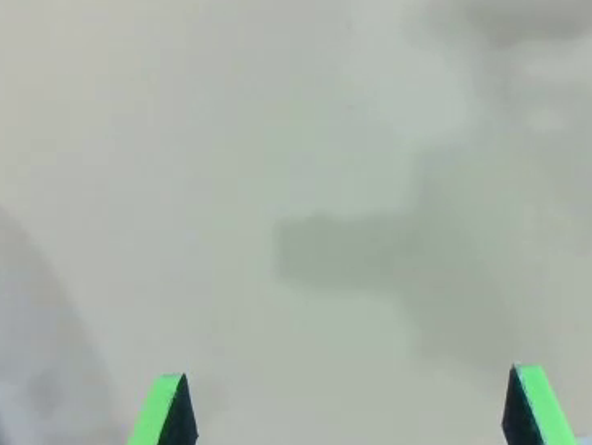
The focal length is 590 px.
(1) From where this photo was taken, how far away is the surface at column 411, row 207 (cm)? Format: JSON
Solution: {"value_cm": 28.0}
(2) From where this photo was taken, how far away is the surface at column 152, row 340 (cm)? Format: JSON
Solution: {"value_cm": 31.8}
(3) From where this photo was taken, how far away is the surface at column 547, row 241 (cm)? Format: JSON
Solution: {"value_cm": 27.0}
(4) From where this photo was taken, how far away is the surface at column 536, row 167 (cm)? Format: JSON
Solution: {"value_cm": 26.5}
